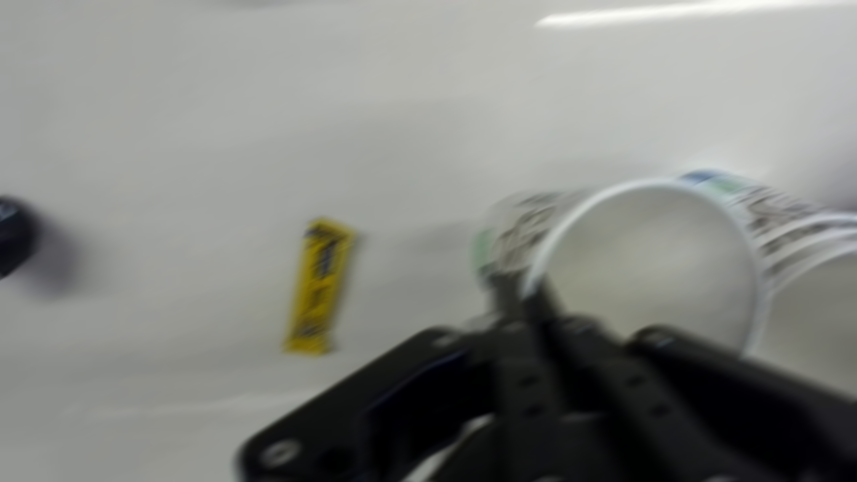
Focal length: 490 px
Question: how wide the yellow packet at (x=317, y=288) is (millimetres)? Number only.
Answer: 27

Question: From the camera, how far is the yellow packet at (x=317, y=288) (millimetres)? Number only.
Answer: 336

